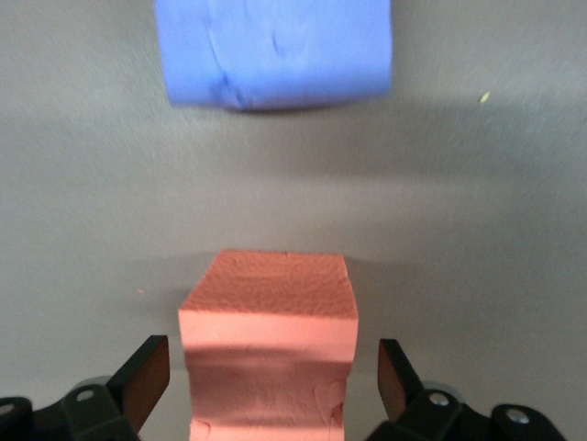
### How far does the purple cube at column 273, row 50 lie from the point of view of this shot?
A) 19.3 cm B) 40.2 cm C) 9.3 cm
C

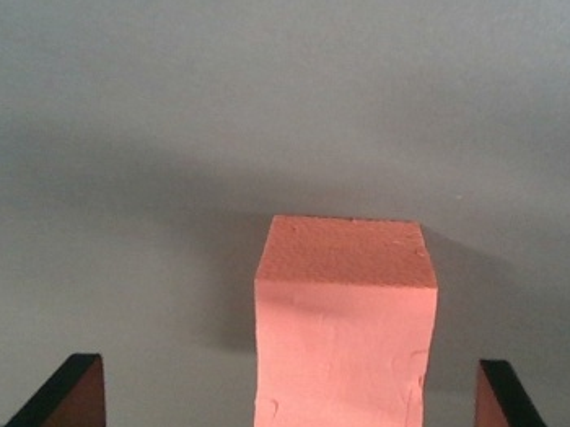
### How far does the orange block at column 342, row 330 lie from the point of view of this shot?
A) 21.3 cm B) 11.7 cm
A

